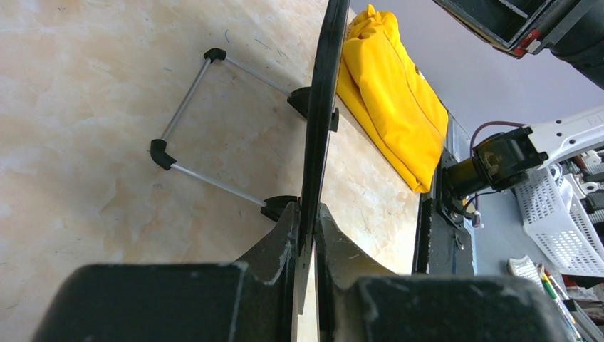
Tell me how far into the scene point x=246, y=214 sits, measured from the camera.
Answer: About 26.6 centimeters.
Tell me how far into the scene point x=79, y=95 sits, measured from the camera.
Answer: About 21.6 centimeters.
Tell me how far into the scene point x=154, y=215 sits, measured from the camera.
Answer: About 21.6 centimeters.
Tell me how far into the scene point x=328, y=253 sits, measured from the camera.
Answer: About 9.1 centimeters.
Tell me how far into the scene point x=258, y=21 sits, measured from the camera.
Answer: About 40.9 centimeters.
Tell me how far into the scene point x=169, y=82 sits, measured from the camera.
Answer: About 27.1 centimeters.
